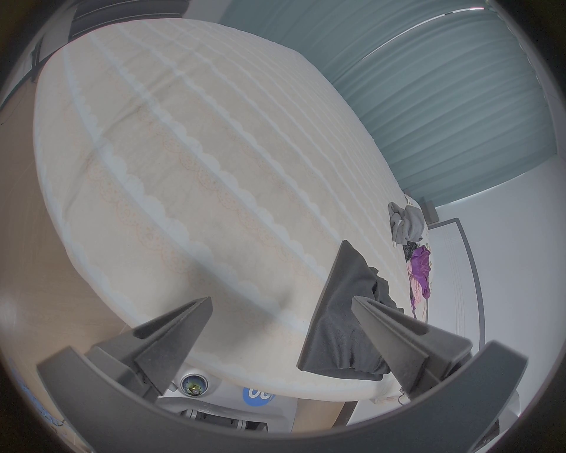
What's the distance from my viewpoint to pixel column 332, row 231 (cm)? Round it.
25 centimetres
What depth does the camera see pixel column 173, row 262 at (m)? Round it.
0.11 metres
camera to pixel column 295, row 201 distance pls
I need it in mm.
215 millimetres
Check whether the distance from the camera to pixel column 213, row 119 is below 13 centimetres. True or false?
false
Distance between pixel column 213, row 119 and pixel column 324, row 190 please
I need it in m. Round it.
0.21 metres
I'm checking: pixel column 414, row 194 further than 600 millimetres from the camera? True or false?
true
